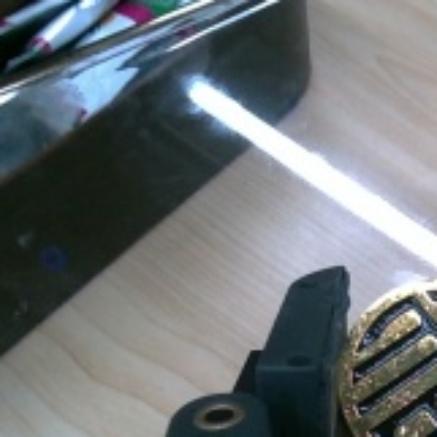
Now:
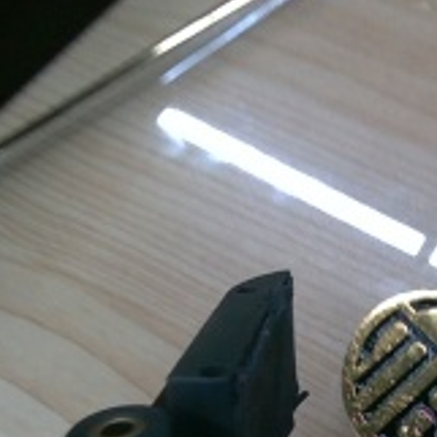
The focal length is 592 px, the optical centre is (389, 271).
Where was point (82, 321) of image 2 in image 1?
[220, 384]
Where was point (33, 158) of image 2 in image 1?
[191, 258]
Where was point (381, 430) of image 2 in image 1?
moved
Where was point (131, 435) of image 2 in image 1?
on the gripper
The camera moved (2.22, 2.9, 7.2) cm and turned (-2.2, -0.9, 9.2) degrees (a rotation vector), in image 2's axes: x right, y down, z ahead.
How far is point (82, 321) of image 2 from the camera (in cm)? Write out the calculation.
In image 1: (220, 384)
Lens distortion: small
Corrected for the turn = (220, 384) rotated by (2.2, 0.9, -9.2) degrees = (249, 385)
Parallax in x = 249 − 82 = 167 px
Pixels from centre = 249 − 389 = -140 px
Depth = (focal length × move right − pixels from centre × move ahead) / parallax = (592 × 2.22 − (-140) × 7.2) / 167 = (1314.24 − (-1008)) / 167 = 2322.24 / 167 = 13.9 cm
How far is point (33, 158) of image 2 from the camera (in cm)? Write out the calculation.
In image 1: (191, 258)
Lens distortion: small
Corrected for the turn = (191, 258) rotated by (2.2, 0.9, -9.2) degrees = (200, 266)
Parallax in x = 200 − 33 = 167 px
Pixels from centre = 200 − 389 = -189 px
Depth = (focal length × move right − pixels from centre × move ahead) / parallax = (592 × 2.22 − (-189) × 7.2) / 167 = (1314.24 − (-1360.8)) / 167 = 2675.04 / 167 = 16.0 cm
